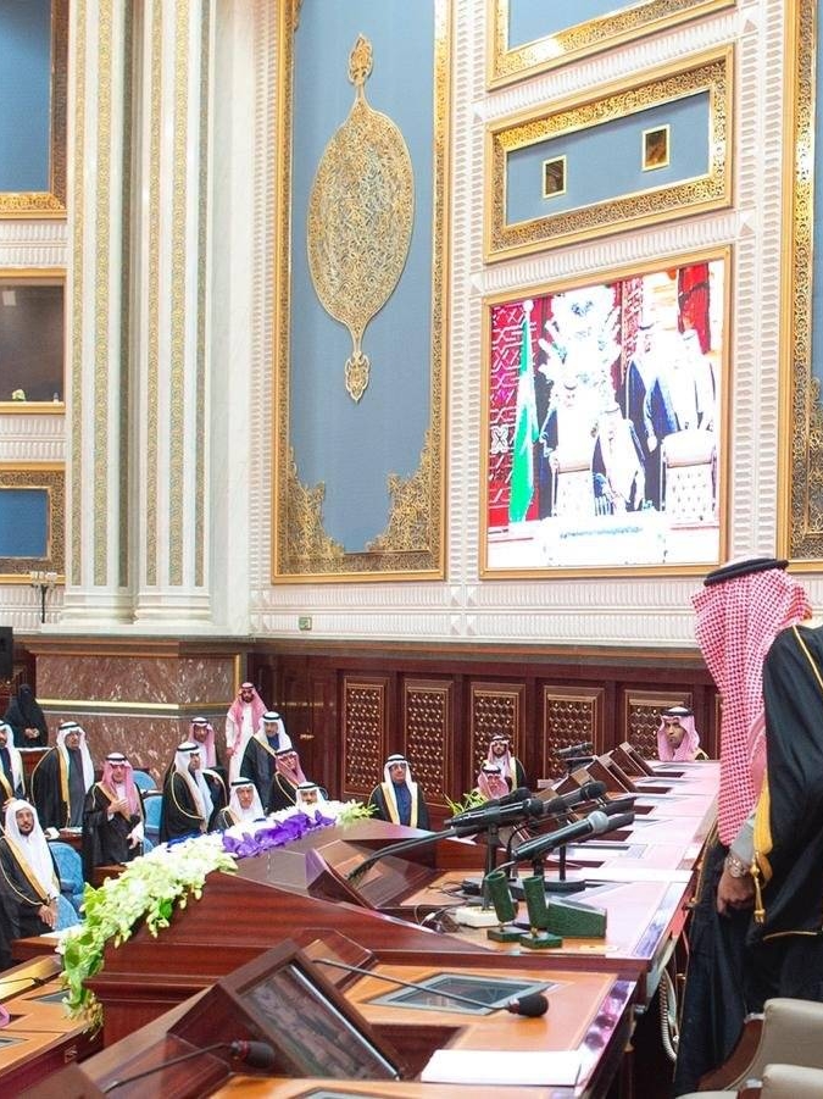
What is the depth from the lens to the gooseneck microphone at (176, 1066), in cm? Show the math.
Edges: (109, 1071), (275, 1071)
Actual size across the view ≈ 28.2 cm
Size in pixels = 275 - 109 = 166 px
Focal length ≈ 1670 px
Distance = focal length * actual size / size in pixels = 1670 * 28.2 / 166 = 283.7 cm
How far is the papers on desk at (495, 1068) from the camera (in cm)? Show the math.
Edges: (424, 1067), (589, 1069)
Actual size across the view ≈ 28.5 cm
Size in pixels = sqrt((589 - 424)^2 + (1069 - 1067)^2) = 165 px
Distance = focal length * actual size / size in pixels = 1670 * 28.5 / 165 = 288.5 cm
